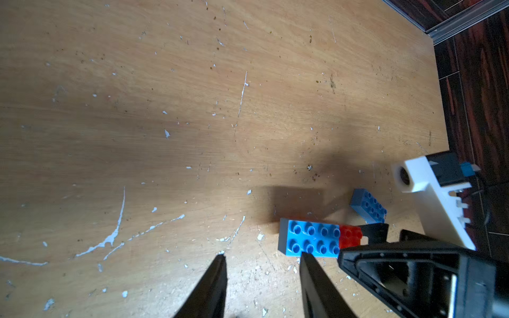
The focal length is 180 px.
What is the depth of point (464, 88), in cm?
55.3
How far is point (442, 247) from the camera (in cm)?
13.6
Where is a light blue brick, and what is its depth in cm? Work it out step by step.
Pixel: (364, 203)
Edge pixels: (360, 215), (376, 199)
Span in pixels = sqrt((376 - 360)**2 + (215 - 199)**2) = 23 px
Actual span ~ 3.5 cm
Depth = focal length * actual span / span in pixels = 180 * 3.5 / 23 = 27.4 cm
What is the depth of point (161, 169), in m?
0.178
